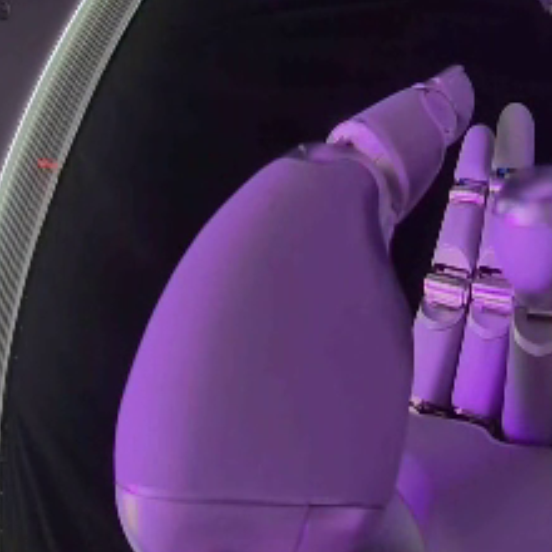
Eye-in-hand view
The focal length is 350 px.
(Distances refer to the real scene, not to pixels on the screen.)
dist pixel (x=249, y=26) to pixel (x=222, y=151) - 337 millimeters
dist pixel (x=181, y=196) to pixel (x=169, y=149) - 150 millimeters
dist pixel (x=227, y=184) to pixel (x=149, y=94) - 504 millimeters
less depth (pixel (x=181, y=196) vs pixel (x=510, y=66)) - pixel (x=510, y=66)
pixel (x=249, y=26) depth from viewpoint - 897 millimeters
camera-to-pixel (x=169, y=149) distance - 930 millimeters
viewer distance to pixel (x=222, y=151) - 826 millimeters
